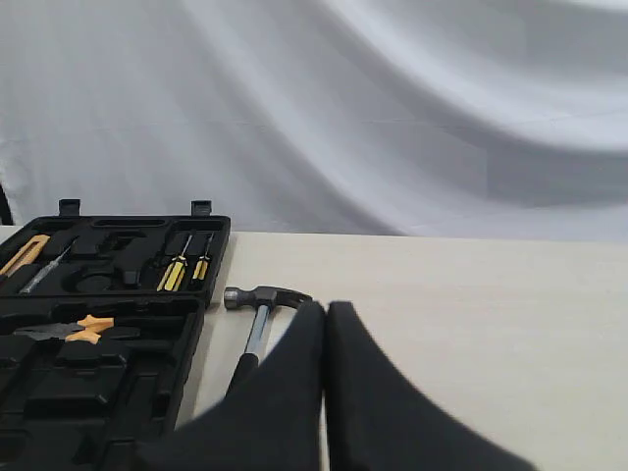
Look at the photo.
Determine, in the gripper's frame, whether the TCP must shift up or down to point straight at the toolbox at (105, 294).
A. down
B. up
A. down

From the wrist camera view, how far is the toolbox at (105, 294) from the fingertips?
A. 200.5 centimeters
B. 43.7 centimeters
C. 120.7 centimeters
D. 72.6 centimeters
B. 43.7 centimeters

